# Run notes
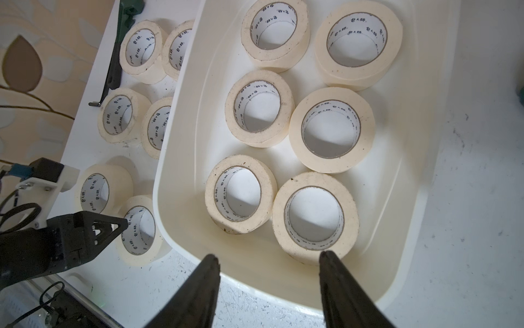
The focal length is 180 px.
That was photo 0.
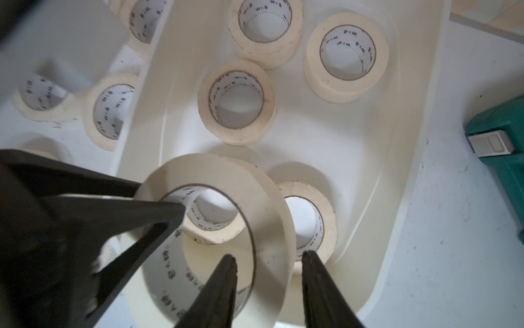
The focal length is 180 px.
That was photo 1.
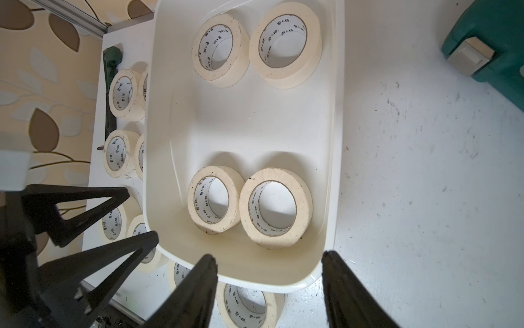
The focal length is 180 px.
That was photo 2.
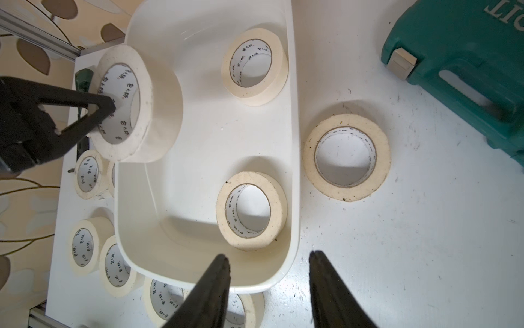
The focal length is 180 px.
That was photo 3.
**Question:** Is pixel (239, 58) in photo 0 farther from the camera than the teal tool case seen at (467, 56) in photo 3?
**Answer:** Yes

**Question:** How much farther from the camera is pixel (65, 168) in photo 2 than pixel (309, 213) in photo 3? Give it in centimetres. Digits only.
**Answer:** 27.4

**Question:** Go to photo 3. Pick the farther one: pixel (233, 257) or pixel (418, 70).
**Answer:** pixel (233, 257)

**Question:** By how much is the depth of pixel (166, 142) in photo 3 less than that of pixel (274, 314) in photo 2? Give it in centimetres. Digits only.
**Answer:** 7.8

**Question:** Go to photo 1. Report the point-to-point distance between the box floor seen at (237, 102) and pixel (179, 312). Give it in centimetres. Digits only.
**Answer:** 26.0

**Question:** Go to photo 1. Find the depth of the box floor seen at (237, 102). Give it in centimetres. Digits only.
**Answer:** 30.6

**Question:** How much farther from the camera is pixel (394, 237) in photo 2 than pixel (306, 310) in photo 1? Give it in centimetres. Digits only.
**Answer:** 16.8

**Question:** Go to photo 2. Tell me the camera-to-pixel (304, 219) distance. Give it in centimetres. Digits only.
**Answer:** 26.6

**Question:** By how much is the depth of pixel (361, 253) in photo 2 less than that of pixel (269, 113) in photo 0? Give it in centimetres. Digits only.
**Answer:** 5.9

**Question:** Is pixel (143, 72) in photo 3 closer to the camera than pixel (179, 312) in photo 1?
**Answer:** No

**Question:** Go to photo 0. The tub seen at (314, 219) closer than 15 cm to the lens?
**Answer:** No

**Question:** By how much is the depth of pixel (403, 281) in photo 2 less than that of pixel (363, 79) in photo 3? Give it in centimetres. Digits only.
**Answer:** 4.0

